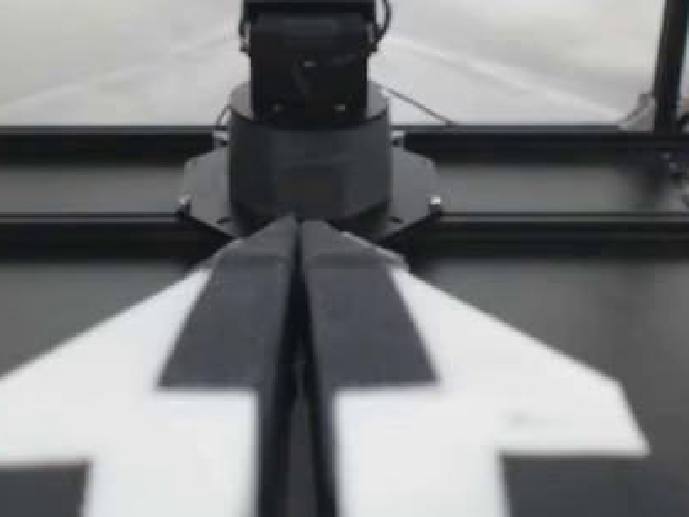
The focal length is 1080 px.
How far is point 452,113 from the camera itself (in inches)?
39.05

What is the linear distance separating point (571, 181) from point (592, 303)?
0.18 m

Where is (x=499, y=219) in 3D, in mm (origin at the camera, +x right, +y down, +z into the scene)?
(112, -28, 784)

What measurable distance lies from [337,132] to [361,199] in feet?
0.18

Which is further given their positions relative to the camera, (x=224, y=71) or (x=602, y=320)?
(x=224, y=71)

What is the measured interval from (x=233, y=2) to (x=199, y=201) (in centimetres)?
29.0

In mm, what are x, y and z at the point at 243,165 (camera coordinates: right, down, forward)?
(-72, -66, 762)

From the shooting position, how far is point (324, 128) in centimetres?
73.1

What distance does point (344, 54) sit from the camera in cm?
68.4

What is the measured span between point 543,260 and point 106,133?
0.39 meters

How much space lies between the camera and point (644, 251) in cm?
77.2

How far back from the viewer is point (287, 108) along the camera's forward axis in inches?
28.54

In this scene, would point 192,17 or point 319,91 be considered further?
point 192,17

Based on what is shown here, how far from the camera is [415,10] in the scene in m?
0.95

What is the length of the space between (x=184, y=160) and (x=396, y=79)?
21.9cm

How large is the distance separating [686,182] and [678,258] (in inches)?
5.01

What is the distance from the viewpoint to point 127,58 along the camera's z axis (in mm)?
1005

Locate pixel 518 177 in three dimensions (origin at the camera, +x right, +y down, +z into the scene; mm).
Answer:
(140, -66, 875)

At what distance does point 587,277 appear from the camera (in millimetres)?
742

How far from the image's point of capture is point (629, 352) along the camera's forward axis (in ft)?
2.19

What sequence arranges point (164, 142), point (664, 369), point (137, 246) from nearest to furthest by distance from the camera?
point (664, 369) → point (137, 246) → point (164, 142)

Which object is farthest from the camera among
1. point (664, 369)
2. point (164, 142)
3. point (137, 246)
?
point (164, 142)

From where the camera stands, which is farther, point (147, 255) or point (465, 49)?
point (465, 49)
